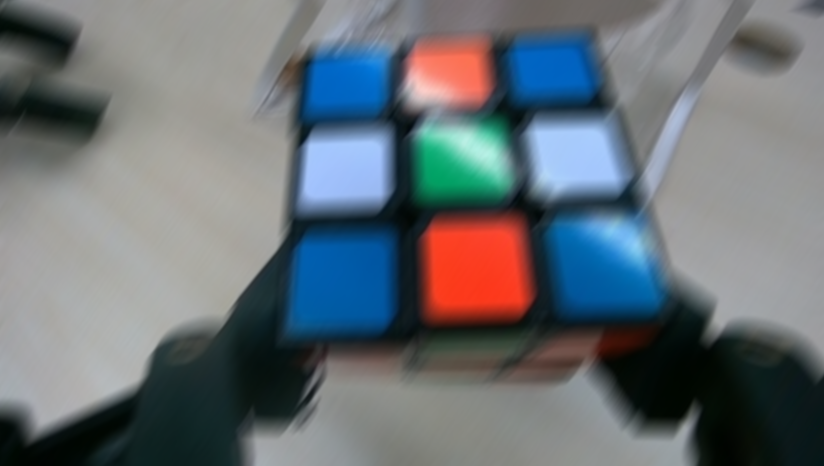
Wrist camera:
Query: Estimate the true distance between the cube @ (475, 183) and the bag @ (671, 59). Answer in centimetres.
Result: 33.2 cm
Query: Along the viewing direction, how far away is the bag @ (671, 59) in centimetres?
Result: 31.8 cm
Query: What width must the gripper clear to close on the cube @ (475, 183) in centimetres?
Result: 1.9 cm
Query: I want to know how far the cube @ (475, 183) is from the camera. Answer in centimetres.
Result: 7.3 cm
